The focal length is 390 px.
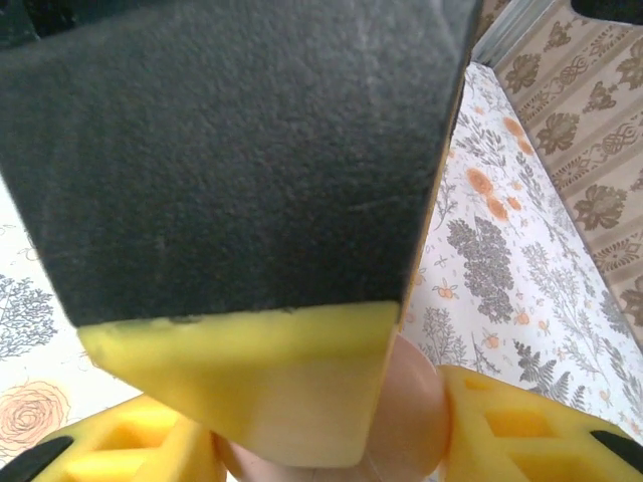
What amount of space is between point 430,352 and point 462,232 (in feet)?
0.513

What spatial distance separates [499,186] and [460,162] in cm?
6.3

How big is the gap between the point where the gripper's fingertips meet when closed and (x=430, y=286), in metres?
0.297

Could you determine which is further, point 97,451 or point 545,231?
point 545,231

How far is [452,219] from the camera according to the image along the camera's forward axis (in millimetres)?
436

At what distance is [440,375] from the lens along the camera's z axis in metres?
0.080

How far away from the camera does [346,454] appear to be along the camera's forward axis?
0.063 meters

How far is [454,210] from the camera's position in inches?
17.52

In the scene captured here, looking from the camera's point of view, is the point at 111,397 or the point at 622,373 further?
the point at 622,373

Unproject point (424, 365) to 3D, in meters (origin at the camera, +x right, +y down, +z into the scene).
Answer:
(0.019, 0.024, 0.076)

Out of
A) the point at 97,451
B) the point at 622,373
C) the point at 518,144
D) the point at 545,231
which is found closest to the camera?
the point at 97,451

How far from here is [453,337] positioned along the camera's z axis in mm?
353

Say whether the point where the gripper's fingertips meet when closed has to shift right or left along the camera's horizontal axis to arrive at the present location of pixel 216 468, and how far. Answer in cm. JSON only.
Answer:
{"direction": "left", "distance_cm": 1.7}

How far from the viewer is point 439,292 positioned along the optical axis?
14.71 inches

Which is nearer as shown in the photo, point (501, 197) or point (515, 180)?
point (501, 197)

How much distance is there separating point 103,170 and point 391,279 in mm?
30

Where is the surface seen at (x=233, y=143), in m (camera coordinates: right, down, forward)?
(-0.008, -0.009, 0.036)

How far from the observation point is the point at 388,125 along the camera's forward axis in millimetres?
35

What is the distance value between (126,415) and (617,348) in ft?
1.751

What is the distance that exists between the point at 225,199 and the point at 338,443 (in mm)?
43

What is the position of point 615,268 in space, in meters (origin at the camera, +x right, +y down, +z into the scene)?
(0.394, 0.038, 0.525)

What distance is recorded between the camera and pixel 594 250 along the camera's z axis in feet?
1.810

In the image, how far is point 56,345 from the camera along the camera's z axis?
22.9 centimetres

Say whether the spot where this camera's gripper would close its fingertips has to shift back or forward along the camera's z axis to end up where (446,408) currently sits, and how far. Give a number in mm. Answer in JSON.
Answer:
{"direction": "back", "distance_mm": 21}

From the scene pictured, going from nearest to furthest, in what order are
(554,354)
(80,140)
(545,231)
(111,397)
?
(80,140) < (111,397) < (554,354) < (545,231)

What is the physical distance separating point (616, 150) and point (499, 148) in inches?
6.06

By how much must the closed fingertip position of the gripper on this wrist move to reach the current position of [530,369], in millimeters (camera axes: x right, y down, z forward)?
(197, 87, 280)
